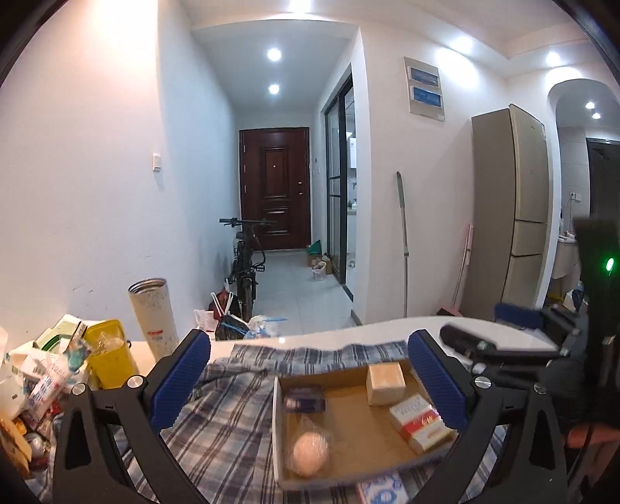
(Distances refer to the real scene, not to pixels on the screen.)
Between the spot at pixel column 311, row 141 and the spot at pixel column 180, row 159, the distance is 2.82 meters.
Of the spot at pixel column 211, row 261 and the spot at pixel column 191, row 199, the one sitting further away is the spot at pixel column 211, row 261.
The vector from the spot at pixel column 370, row 413 to the spot at pixel column 285, row 332 has a length of 1.59 meters.
The spot at pixel column 180, row 159 has a depth from the camera of 1.31 meters.
The distance between the lens and the spot at pixel column 370, row 413 is 0.29 meters.
The spot at pixel column 311, row 141 is at a depth of 3.63 meters.
